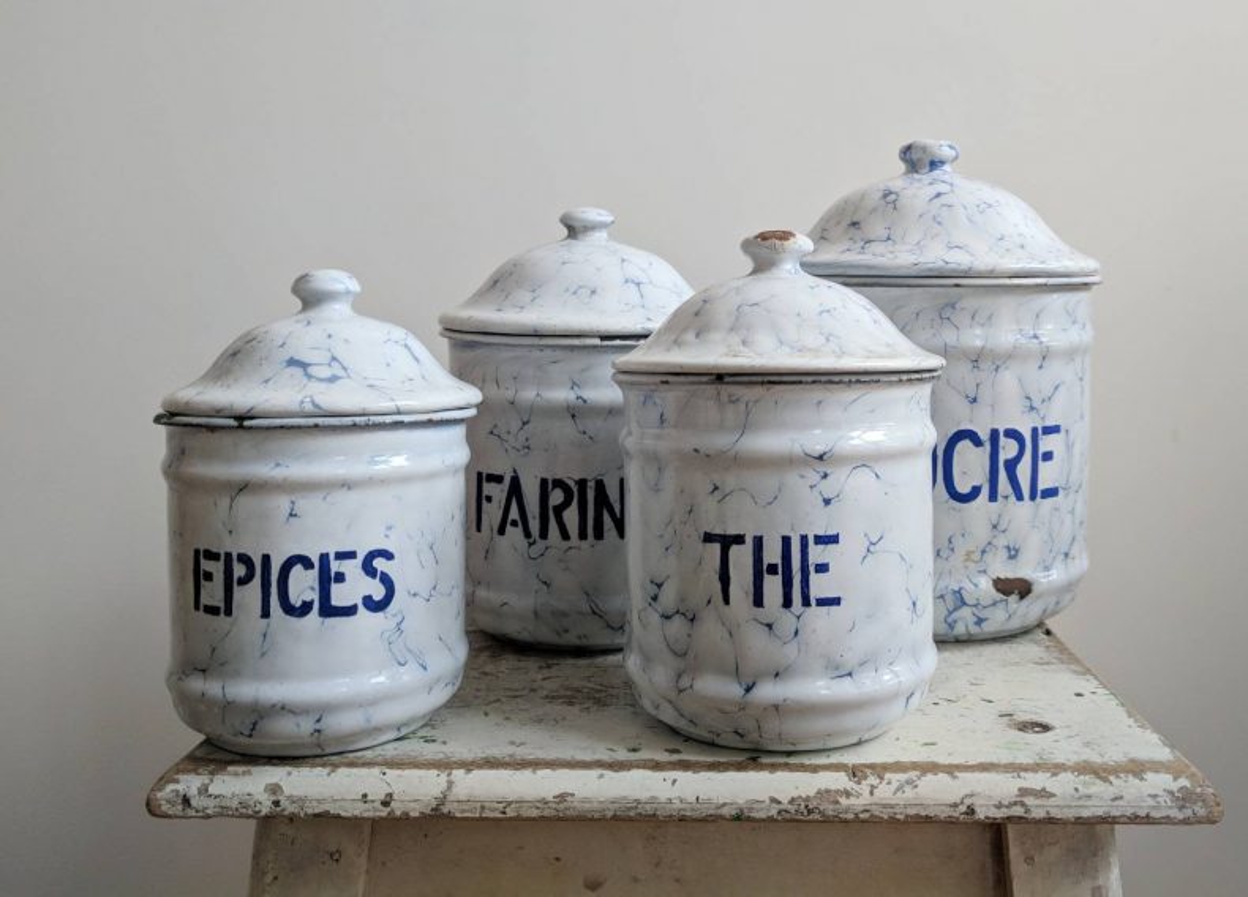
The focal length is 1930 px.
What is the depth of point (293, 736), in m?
0.65
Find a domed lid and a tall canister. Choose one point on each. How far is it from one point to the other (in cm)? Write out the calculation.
Domed lid: pixel (779, 326), depth ≈ 64.5 cm
Tall canister: pixel (778, 510), depth ≈ 63.8 cm
Difference in the image plane ≈ 6.2 cm
Depth difference = 64.5 − 63.8 = 0.7 cm
Total distance = √(difference in the image plane² + depth difference²) = √(6.2² + 0.7²) = 6.2 cm
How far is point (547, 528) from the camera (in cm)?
76.2
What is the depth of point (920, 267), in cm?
74.1
